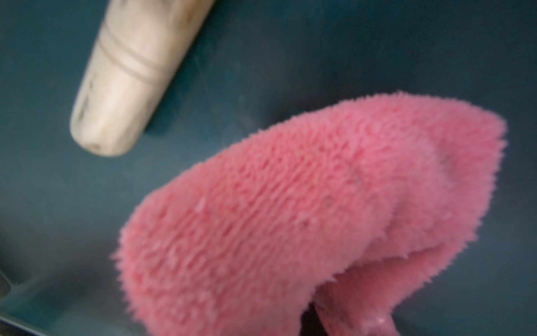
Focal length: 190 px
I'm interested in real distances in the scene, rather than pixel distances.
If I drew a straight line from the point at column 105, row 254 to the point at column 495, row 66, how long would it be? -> Roughly 25.8 cm in a straight line.
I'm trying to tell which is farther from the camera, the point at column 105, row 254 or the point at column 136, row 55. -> The point at column 105, row 254 is farther.
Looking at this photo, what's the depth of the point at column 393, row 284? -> Somewhere near 8.4 cm.
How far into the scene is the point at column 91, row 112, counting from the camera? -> 7.5 cm or so.
